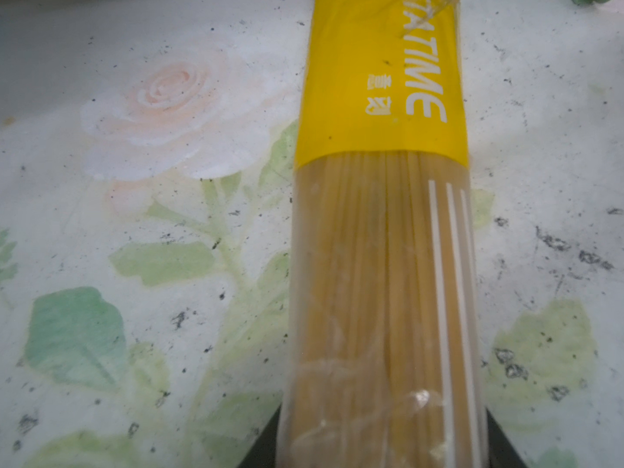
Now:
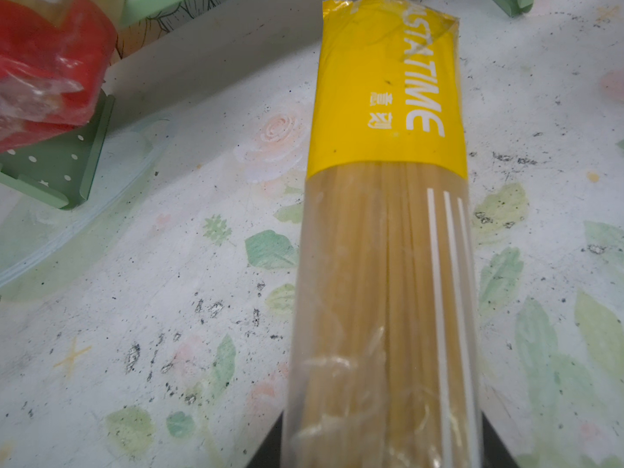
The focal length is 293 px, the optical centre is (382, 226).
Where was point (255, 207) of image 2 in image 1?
[81, 231]
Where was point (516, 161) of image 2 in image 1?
[577, 255]
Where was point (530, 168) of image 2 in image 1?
[600, 277]
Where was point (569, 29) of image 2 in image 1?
out of view
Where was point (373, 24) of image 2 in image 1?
moved
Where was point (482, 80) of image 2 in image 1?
[526, 91]
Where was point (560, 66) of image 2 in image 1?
out of view
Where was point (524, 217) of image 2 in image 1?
[587, 382]
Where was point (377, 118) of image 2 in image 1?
moved
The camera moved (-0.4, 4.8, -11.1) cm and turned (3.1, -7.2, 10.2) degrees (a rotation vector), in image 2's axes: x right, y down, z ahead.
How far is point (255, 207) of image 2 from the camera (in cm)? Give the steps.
Same point in image 1: (81, 231)
Lens distortion: small
With the camera's turn undone = (81, 231) rotated by (-3.1, 7.2, -10.2) degrees = (153, 290)
Shift in x = 153 - 255 = -102 px
Pixels from centre = 153 - 382 = -229 px
Depth = (focal length × move right - pixels from centre × move ahead) / shift = (293 × (-0.4) - (-229) × (-11.1)) / (-102) = (-117.2 - 2541.9) / (-102) = -2659.1 / (-102) = 26.1 cm
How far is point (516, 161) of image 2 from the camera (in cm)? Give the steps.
Same point in image 1: (577, 255)
Lens distortion: small
With the camera's turn undone = (577, 255) rotated by (-3.1, 7.2, -10.2) degrees = (640, 232)
Shift in x = 640 - 516 = 124 px
Pixels from centre = 640 - 382 = 258 px
Depth = (focal length × move right - pixels from centre × move ahead) / shift = (293 × (-0.4) - 258 × (-11.1)) / 124 = (-117.2 - (-2863.8)) / 124 = 2746.6 / 124 = 22.1 cm
